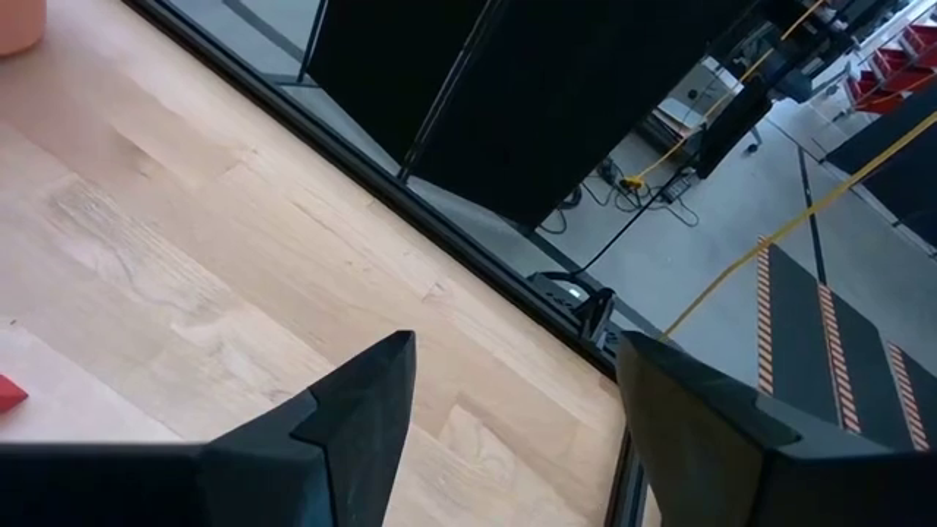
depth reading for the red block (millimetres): 246
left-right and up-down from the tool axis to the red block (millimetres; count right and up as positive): -251, -95
